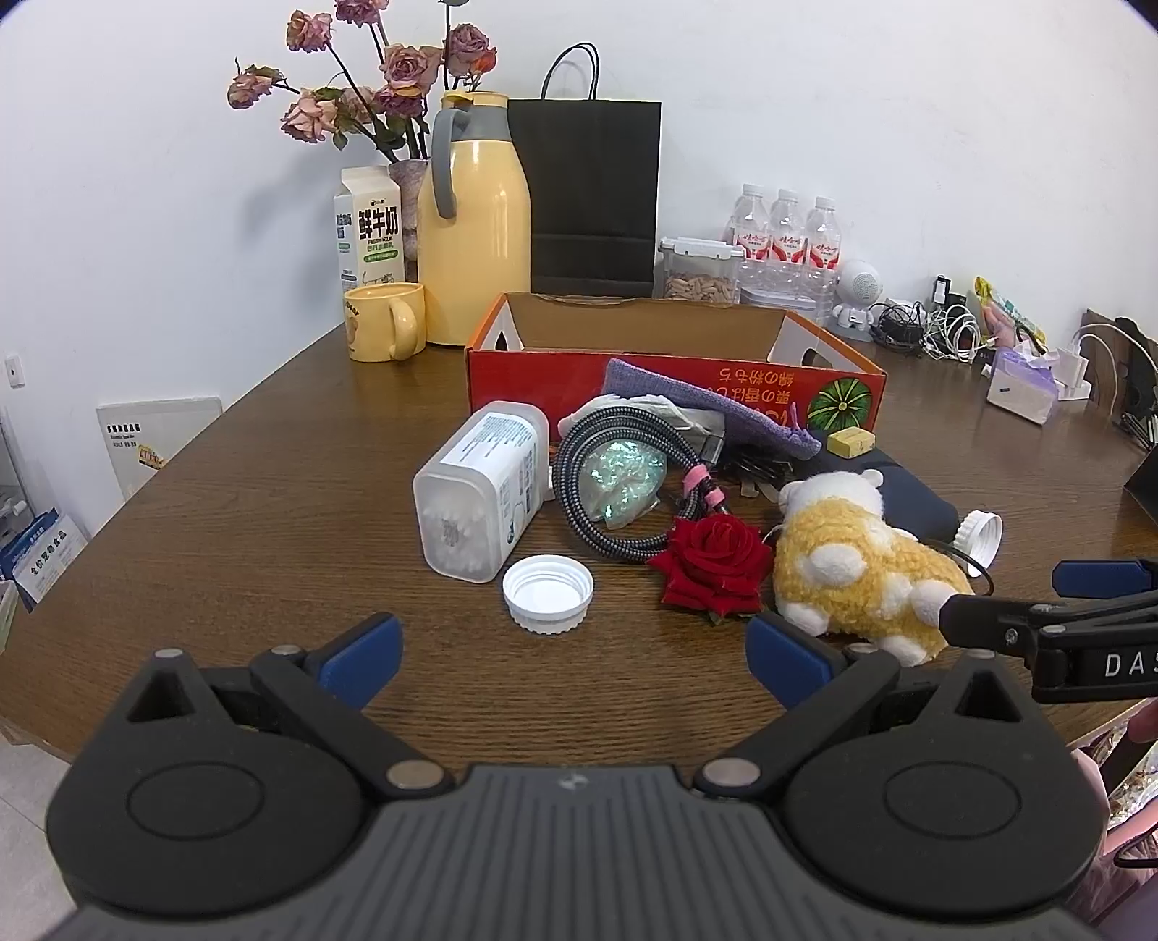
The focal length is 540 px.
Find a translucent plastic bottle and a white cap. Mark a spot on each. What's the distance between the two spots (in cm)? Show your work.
Translucent plastic bottle: at (750, 226), depth ~ 75.3 cm
White cap: at (548, 593), depth ~ 24.0 cm
Offset across the image ~ 53.7 cm
Depth offset = 75.3 - 24.0 = 51.3 cm
Distance = sqrt(offset across the image**2 + depth offset**2) = sqrt(53.7**2 + 51.3**2) = 74.3 cm
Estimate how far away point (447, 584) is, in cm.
26.6
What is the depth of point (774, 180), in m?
0.74
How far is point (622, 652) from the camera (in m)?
0.23
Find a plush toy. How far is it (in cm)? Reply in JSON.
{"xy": [846, 573], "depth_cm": 20.6}
